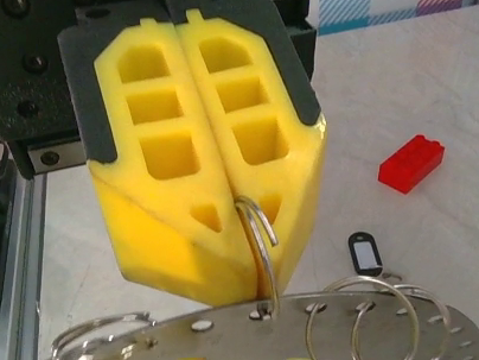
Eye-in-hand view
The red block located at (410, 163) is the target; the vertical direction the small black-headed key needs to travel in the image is up.
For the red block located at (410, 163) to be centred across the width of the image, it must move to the left.
